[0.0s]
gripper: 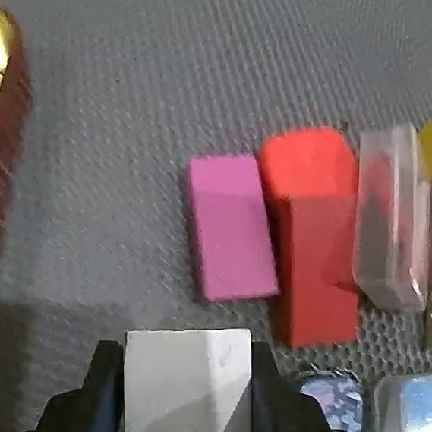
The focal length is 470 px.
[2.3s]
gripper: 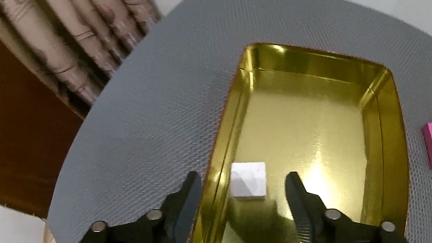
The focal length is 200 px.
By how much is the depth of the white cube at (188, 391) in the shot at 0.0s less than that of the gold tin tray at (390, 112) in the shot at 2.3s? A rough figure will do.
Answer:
57 millimetres
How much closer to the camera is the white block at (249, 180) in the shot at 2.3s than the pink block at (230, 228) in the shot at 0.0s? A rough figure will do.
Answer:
27 millimetres
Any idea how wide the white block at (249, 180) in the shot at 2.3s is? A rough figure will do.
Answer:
28 millimetres
